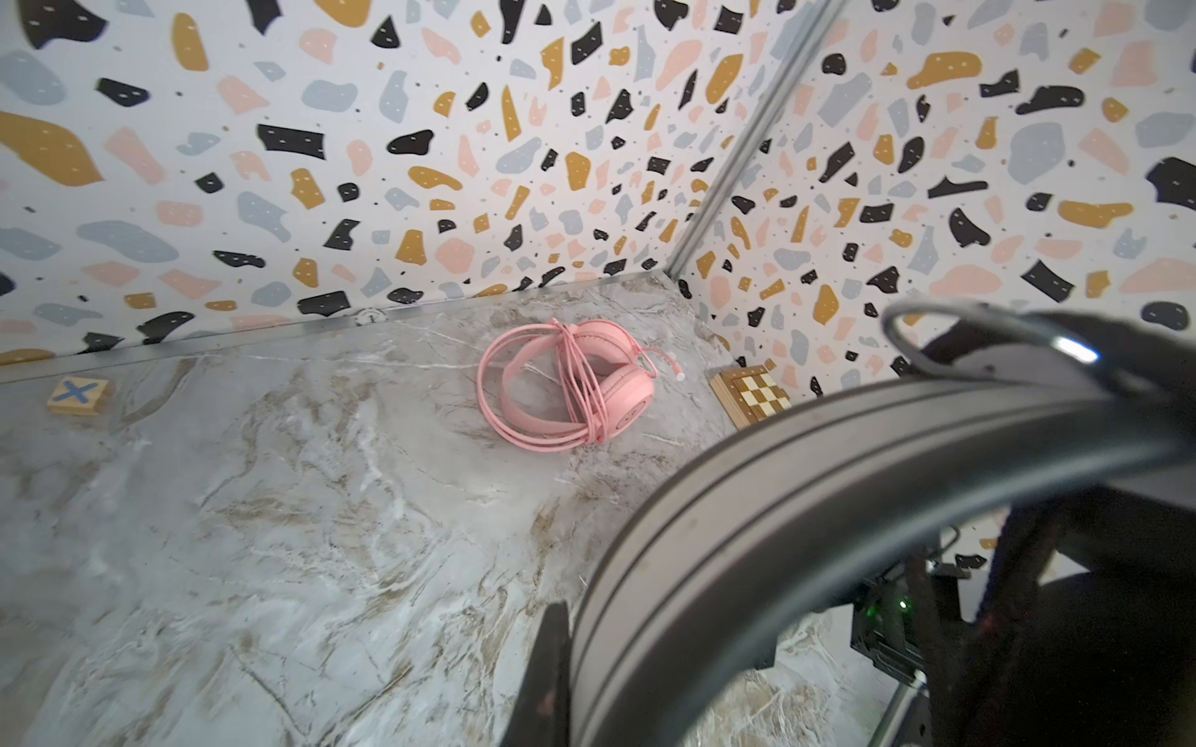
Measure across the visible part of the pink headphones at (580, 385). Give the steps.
Actual size ≈ 14.8 cm
Endpoints: (568, 325), (592, 442)
Apparent size = √((592 − 568)² + (442 − 325)²) = 119 px
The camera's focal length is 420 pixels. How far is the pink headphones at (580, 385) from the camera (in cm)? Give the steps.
Depth = focal length × actual size ÷ apparent size = 420 × 14.8 ÷ 119 = 52.2 cm
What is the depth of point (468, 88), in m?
0.441
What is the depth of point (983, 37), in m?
0.523
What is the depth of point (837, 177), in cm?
67.0
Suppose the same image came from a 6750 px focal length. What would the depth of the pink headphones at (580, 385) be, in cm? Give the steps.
Depth = focal length × actual size ÷ apparent size = 6750 × 14.8 ÷ 119 = 839.5 cm
